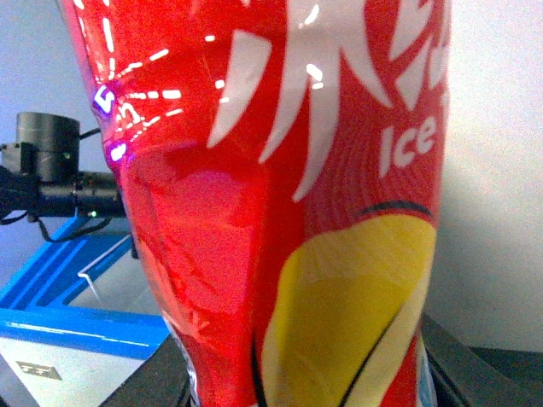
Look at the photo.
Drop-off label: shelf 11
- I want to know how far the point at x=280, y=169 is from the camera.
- 56 millimeters
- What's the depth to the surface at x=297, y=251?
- 59 millimeters
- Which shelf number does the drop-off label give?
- The label gives shelf 11.
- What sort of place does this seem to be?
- It looks like an indoor robot workspace with pale walls and a blue-edged white structure.
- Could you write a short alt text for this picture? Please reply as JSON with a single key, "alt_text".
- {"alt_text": "A shiny red and yellow package held up close to the camera, with a dark robot arm in the background."}
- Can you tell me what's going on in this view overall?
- A glossy package fills the middle of the view, with dark ribbed gripper fingers around its lower end. Behind it on the left are a dark robot arm and a white structure with blue edges, against plain pale walls.
